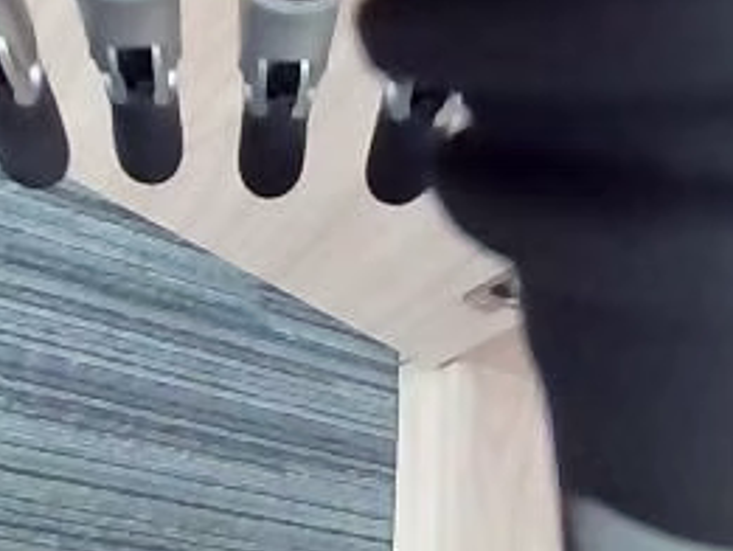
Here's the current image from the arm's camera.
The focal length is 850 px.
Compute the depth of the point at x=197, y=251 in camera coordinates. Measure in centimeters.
It's roughly 58.8 centimeters from the lens.

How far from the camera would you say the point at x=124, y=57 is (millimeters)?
Roughly 139 millimeters.

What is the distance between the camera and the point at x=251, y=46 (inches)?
Around 5.2 inches.

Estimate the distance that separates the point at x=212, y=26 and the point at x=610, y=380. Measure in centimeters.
The distance is about 35.8 centimeters.

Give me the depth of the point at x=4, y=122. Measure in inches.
Roughly 5.4 inches.

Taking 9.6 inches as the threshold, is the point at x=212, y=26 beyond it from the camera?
yes

